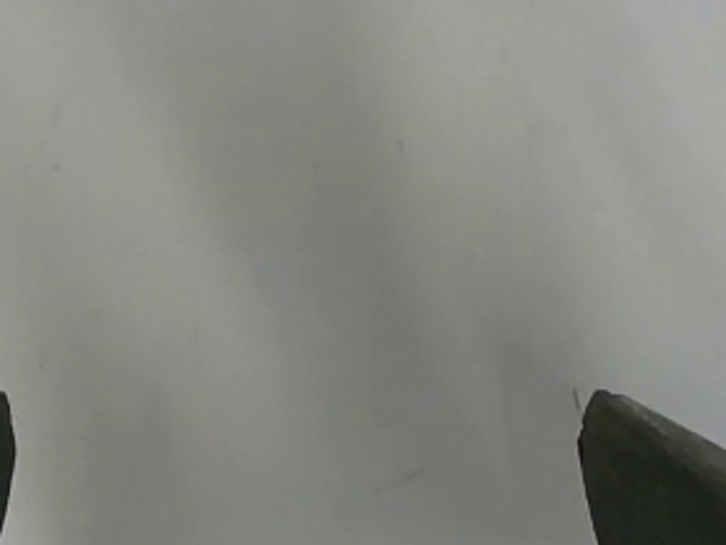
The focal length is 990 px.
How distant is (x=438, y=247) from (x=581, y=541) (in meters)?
0.075

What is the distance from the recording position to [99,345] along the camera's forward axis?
0.821ft

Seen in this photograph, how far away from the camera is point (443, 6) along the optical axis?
0.788 ft

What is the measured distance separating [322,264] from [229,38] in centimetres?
6.4

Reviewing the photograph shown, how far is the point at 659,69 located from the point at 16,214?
6.58 inches

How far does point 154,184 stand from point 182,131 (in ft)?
0.050

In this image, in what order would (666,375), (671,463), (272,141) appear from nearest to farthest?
(671,463)
(666,375)
(272,141)

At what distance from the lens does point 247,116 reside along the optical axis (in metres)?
0.248

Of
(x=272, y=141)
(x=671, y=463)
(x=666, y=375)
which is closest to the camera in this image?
(x=671, y=463)

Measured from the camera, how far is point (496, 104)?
0.235 m

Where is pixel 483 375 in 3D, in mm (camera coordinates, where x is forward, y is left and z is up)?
(229, -27, -23)

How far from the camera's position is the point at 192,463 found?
241mm

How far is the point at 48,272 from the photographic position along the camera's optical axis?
25.6 cm

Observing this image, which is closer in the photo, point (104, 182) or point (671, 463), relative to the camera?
point (671, 463)

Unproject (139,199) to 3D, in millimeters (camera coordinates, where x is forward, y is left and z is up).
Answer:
(252, 59, 20)

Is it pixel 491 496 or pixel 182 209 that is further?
pixel 182 209

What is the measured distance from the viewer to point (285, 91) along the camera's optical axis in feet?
0.809

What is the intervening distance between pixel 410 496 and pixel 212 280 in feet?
0.238

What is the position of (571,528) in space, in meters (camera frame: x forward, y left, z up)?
(0.221, -0.046, -0.057)

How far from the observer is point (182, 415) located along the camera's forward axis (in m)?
0.243

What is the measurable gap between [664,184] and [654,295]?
25 millimetres

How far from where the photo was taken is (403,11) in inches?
9.54
